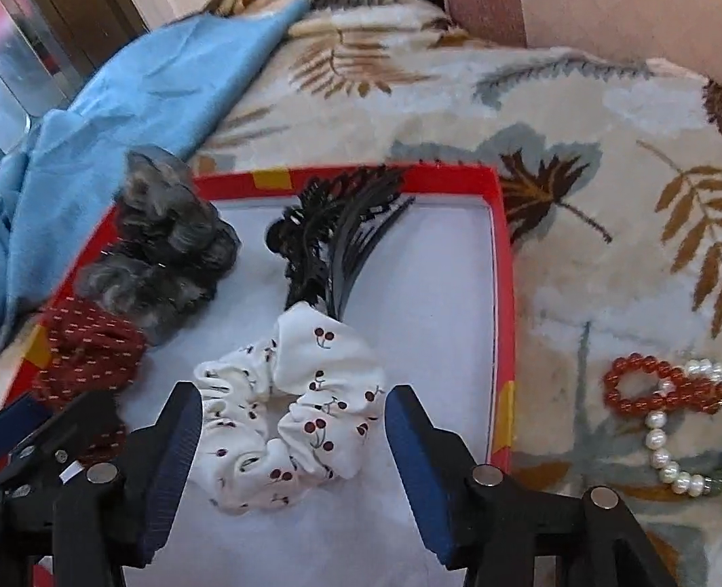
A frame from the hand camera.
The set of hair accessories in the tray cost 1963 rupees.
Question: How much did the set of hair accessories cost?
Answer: The set of hair accessories cost 1963 rupees.

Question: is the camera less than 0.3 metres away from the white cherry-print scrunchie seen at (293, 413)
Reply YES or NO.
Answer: YES.

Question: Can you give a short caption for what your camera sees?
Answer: A robot gripper hovers over a tray of hair accessories on a leaf-patterned sheet.

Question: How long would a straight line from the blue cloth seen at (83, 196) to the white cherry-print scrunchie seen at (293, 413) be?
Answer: 0.316 metres.

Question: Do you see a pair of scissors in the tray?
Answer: No, there are no scissors in the tray.

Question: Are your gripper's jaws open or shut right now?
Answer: My gripper's jaws are open.

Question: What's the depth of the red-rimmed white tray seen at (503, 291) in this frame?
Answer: 0.179 metres.

